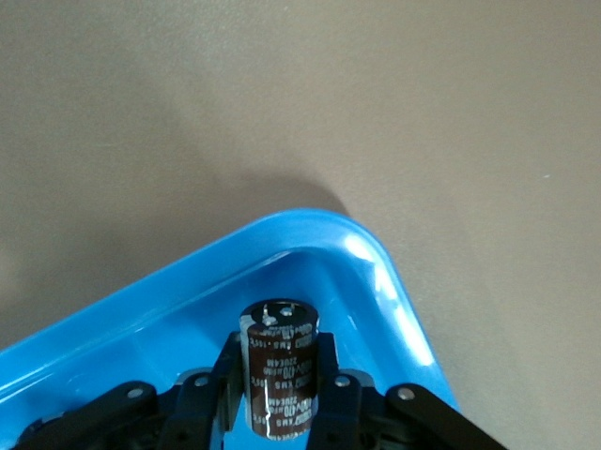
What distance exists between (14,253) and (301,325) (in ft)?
0.407

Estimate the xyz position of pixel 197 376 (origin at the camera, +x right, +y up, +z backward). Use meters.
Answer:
(-0.035, -0.049, -0.121)

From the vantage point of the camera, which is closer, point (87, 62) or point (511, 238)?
point (87, 62)

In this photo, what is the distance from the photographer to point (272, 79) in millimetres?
144

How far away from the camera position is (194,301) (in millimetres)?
160

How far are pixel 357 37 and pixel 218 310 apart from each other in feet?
0.422

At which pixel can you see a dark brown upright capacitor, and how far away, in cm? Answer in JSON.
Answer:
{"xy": [278, 370], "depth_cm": 13.1}

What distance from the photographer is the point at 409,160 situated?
156 millimetres

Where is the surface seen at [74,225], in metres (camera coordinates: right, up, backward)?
(-0.095, 0.001, -0.150)

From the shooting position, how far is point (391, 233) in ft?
0.536

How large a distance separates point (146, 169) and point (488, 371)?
0.191 meters

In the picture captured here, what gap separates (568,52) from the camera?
152 mm

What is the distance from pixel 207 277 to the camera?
0.127 meters

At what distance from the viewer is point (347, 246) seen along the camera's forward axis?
129 mm

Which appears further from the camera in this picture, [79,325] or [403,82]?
[403,82]

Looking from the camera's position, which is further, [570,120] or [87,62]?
[570,120]

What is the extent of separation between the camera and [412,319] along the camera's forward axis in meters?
0.139

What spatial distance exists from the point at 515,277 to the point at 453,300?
32mm
